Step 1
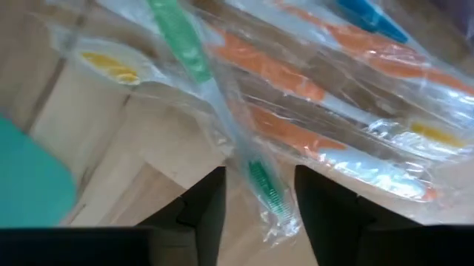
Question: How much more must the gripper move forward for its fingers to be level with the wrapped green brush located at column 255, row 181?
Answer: 1.4 centimetres

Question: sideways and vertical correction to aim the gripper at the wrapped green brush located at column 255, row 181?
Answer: left: 0.3 centimetres and down: 1.3 centimetres

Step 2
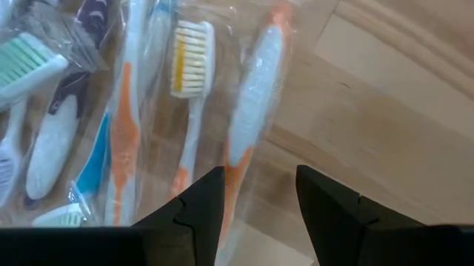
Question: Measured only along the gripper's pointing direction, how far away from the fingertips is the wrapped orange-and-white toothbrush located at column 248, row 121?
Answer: 0.6 centimetres

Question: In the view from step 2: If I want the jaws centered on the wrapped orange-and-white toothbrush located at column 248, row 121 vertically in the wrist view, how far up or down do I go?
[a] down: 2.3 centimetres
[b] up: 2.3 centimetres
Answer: b

